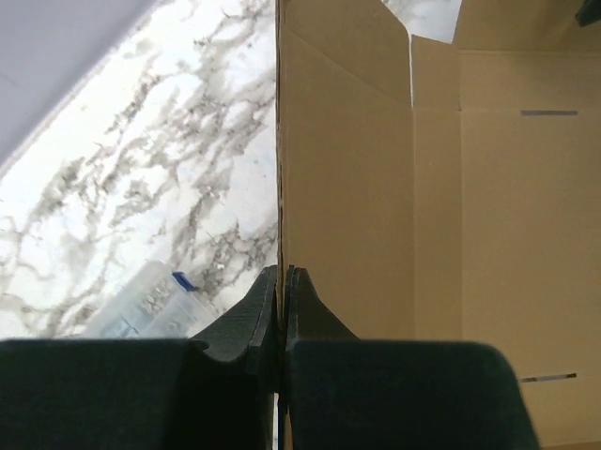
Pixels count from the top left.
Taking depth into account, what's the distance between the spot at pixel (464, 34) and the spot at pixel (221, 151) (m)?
Roughly 0.29 meters.
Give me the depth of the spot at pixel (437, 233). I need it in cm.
I'd say 33 centimeters.
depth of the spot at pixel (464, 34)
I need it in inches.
Maybe 13 inches.
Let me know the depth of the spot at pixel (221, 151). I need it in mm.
Looks like 449 millimeters.
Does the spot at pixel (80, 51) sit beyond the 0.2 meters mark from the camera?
Yes.
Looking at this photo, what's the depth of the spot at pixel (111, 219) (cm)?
About 46 centimeters.
